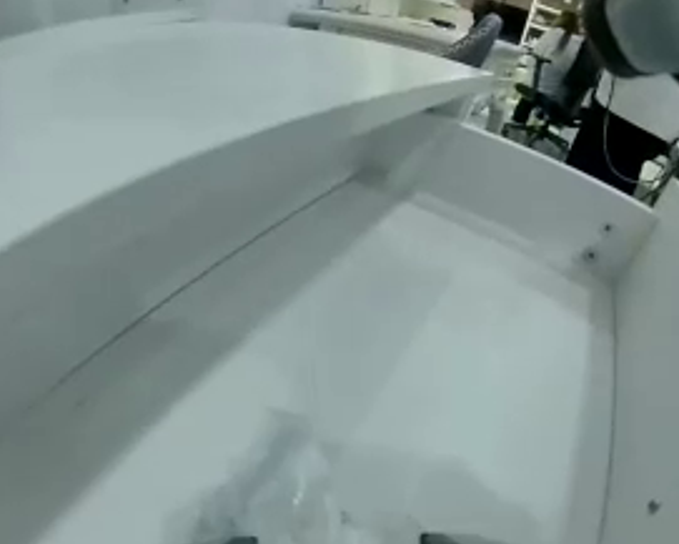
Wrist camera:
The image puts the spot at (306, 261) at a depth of 27.7 cm.
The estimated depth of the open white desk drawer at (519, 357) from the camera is 23.1 cm.
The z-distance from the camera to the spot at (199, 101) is 12.7 cm.
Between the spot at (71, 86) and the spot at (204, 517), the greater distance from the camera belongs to the spot at (71, 86).
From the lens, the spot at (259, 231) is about 29.5 cm away.
